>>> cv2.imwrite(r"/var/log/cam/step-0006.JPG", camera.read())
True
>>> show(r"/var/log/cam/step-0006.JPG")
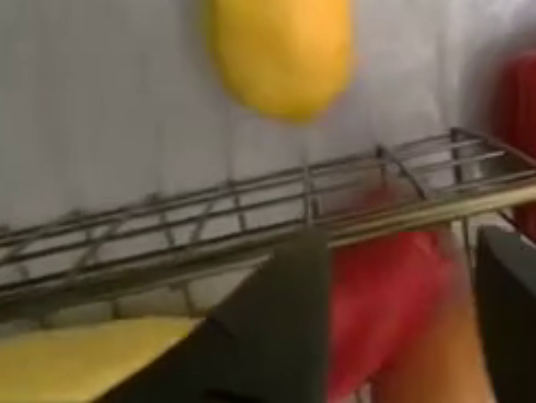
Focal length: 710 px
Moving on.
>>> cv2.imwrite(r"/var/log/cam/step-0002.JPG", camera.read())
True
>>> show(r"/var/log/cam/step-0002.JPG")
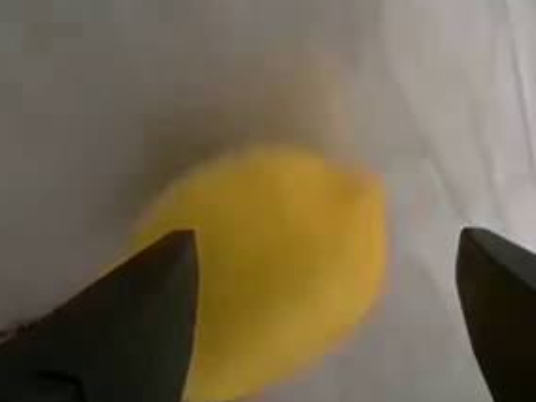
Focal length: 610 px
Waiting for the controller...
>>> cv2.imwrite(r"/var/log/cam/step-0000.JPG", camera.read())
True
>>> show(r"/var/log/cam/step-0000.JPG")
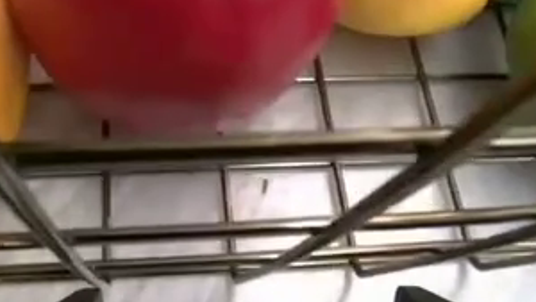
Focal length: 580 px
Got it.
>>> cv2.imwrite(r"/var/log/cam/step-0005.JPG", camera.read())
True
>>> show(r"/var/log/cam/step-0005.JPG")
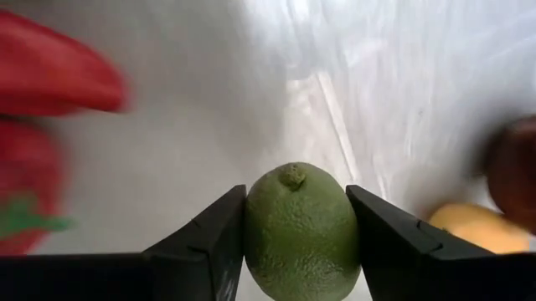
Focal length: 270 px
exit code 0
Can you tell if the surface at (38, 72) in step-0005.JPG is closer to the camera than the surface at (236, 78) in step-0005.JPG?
Yes
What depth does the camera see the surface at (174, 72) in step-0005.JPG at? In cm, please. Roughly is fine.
Approx. 13 cm
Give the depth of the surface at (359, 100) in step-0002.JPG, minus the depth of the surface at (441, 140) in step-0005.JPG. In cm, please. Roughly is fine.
-4 cm
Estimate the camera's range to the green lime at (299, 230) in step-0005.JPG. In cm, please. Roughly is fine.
Approx. 8 cm
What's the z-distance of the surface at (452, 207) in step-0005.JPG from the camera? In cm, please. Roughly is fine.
Approx. 20 cm
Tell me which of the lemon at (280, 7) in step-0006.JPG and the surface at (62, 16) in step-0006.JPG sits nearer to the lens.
The lemon at (280, 7) in step-0006.JPG
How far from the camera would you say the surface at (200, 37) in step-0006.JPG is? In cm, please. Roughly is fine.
Approx. 26 cm
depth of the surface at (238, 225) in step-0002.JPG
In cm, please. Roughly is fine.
Approx. 13 cm
